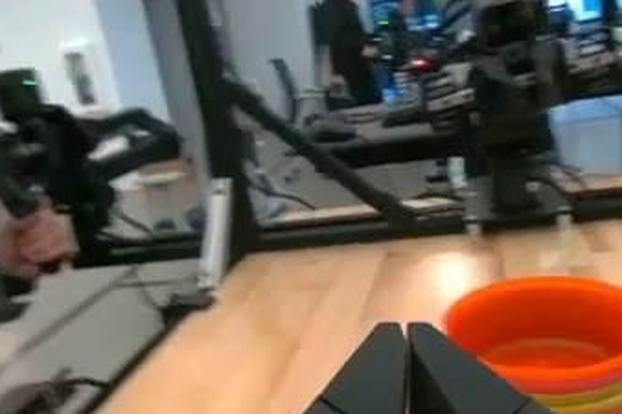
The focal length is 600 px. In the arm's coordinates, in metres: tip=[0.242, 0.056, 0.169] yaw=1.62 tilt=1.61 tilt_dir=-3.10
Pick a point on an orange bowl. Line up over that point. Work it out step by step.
Orange bowl: pixel (556, 330)
Going straight down, the gripper lands: below the picture
Error right in the picture: about 0.101 m
Error up in the picture: about 0.255 m
Picture right, in the arm's axes = (cos(yaw), sin(yaw)) = (cos(1.62), sin(1.62)) = (-0.049, 0.999)
Picture up, in the arm's axes = (-sin(yaw), cos(yaw)) = (-0.999, -0.049)
Move = error right * picture right + error up * picture up = 0.101 * (-0.049, 0.999) + 0.255 * (-0.999, -0.049) = (-0.260, 0.088) m
Target = tip + move = (0.242, 0.056) + (-0.260, 0.088) = (-0.018, 0.144) m
Distance to move = sqrt((-0.260)^2 + 0.088^2) = 0.274 m
Lined up to begin with (within 0.02 m)? 0.274 >= 0.02, so no
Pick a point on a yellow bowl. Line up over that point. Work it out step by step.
Yellow bowl: pixel (569, 402)
Going straight down, the gripper lands: below the picture
Error right in the picture: about 0.079 m
Error up in the picture: about 0.164 m
Picture right, in the arm's axes = (cos(yaw), sin(yaw)) = (cos(1.62), sin(1.62)) = (-0.049, 0.999)
Picture up, in the arm's axes = (-sin(yaw), cos(yaw)) = (-0.999, -0.049)
Move = error right * picture right + error up * picture up = 0.079 * (-0.049, 0.999) + 0.164 * (-0.999, -0.049) = (-0.168, 0.071) m
Target = tip + move = (0.242, 0.056) + (-0.168, 0.071) = (0.074, 0.127) m
Distance to move = sqrt((-0.168)^2 + 0.071^2) = 0.182 m
Lined up to begin with (within 0.02 m)? 0.182 >= 0.02, so no
